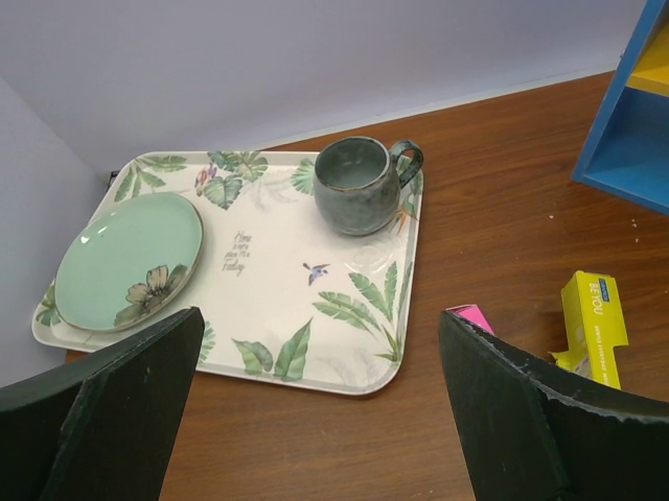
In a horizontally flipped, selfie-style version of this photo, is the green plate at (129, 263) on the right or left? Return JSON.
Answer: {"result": "right"}
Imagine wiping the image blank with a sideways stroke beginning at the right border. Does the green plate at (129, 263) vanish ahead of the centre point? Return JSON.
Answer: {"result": "no"}
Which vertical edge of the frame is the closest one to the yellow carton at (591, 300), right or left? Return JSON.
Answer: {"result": "right"}
